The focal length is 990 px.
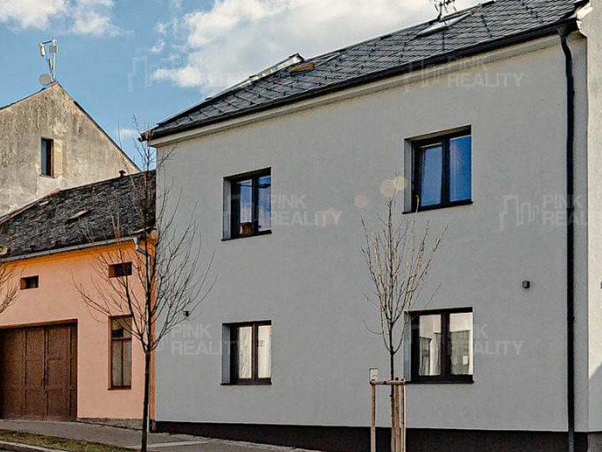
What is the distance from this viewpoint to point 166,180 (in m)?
22.9

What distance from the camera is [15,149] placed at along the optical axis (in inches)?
1246

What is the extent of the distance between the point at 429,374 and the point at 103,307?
368 inches

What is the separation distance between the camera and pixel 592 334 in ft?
50.6

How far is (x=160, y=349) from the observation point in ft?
72.6

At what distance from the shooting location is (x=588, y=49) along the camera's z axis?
15909mm

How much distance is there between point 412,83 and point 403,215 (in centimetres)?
242

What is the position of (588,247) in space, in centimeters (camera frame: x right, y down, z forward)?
(461, 34, 1561)

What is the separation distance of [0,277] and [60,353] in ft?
8.67

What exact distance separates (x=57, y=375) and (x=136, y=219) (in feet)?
15.1

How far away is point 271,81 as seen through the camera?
23.5 metres

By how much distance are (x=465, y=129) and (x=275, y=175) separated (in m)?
4.72

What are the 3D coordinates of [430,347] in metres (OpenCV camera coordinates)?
(2.29, 2.13, 17.38)

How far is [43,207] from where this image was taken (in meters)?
30.1

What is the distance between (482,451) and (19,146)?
805 inches

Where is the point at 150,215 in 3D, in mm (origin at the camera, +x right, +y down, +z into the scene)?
(-3169, -234, 21413)

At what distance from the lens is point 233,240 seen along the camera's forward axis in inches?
824

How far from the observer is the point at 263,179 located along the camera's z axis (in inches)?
825
